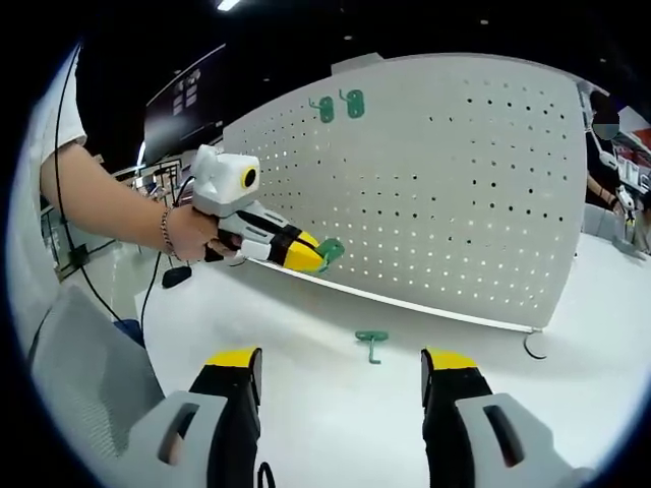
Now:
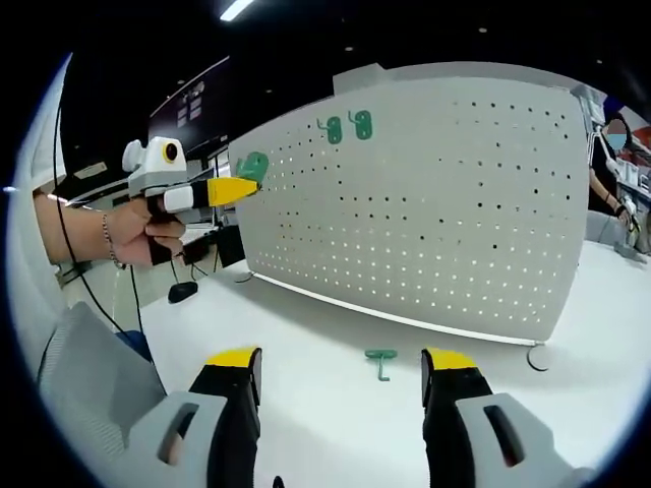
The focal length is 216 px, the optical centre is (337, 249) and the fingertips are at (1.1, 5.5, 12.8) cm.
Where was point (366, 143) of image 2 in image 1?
[358, 122]
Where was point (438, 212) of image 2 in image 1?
[431, 190]
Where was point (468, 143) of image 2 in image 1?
[461, 122]
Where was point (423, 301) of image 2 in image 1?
[416, 282]
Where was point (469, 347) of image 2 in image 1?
[462, 330]
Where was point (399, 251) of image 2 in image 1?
[391, 230]
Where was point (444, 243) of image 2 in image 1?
[436, 221]
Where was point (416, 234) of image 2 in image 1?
[408, 212]
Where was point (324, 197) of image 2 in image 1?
[317, 176]
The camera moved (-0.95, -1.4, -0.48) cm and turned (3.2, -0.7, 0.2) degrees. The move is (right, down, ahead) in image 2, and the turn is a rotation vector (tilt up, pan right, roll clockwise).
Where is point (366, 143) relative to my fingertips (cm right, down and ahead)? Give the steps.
Match in image 1: (358, 122)
Lens distortion: too large to triangulate
Depth by eye ≈ 27.9 cm
Right of the camera ≈ 4.1 cm
Down from the camera ≈ -15.1 cm
Offset = (right, down, depth) − fingertips = (4.1, -15.1, 27.9) − (1.1, 5.5, 12.8) = (3.0, -20.6, 15.1) cm
Between the fingers? no
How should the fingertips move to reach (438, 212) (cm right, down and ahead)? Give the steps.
Match in image 1: (431, 190)
Lens distortion: too large to triangulate
Depth by eye ≈ 25.7 cm
Right of the camera ≈ 13.2 cm
Down from the camera ≈ -4.8 cm
Offset = (right, down, depth) − fingertips = (13.2, -4.8, 25.7) − (1.1, 5.5, 12.8) = (12.1, -10.3, 12.9) cm
Between the fingers? no
